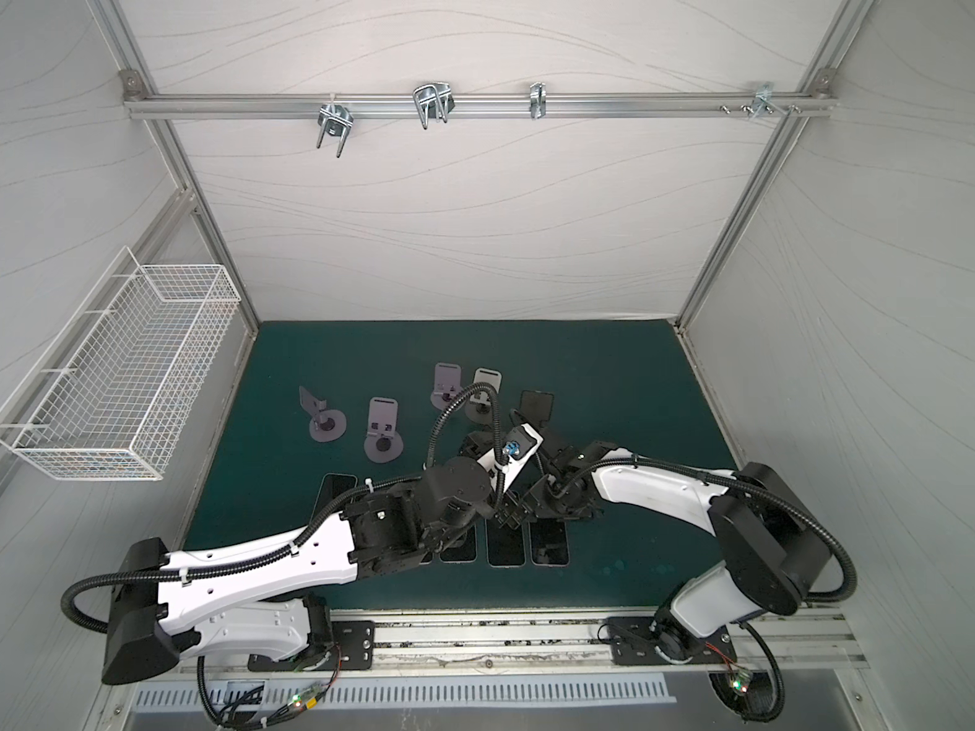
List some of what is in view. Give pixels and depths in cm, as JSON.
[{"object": "phone on far-left stand", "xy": [465, 552], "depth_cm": 84.2}, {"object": "teal phone on black stand", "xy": [504, 552], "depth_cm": 85.0}, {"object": "small metal bracket", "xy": [538, 103], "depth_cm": 80.0}, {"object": "aluminium base rail", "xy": [816, 645], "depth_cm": 75.6}, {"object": "aluminium top cross bar", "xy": [739, 104], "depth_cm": 81.6}, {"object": "metal bolt bracket", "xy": [764, 98], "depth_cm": 78.2}]
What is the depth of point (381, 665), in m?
0.741
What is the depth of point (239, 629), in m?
0.533
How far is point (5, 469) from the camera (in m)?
0.537
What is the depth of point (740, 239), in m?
1.048
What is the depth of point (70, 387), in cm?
63.1
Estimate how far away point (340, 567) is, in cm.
46.3
